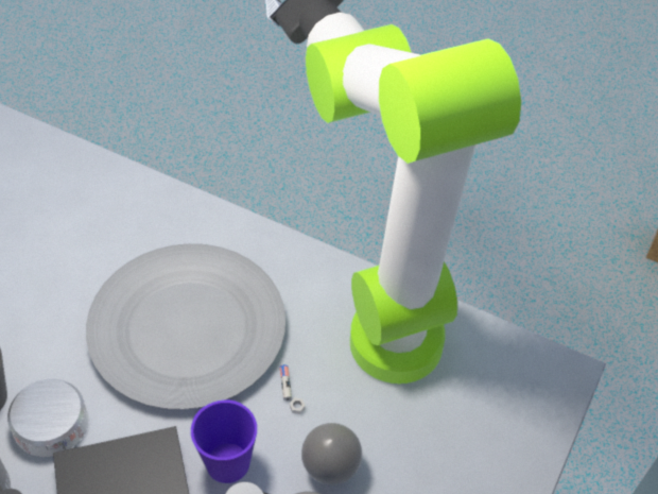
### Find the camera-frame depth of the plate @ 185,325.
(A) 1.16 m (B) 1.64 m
(A)

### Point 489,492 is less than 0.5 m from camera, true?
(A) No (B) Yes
(A)

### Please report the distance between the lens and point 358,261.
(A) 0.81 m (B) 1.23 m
(B)

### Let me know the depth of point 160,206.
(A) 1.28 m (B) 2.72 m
(A)

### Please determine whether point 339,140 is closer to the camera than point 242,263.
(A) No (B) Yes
(A)

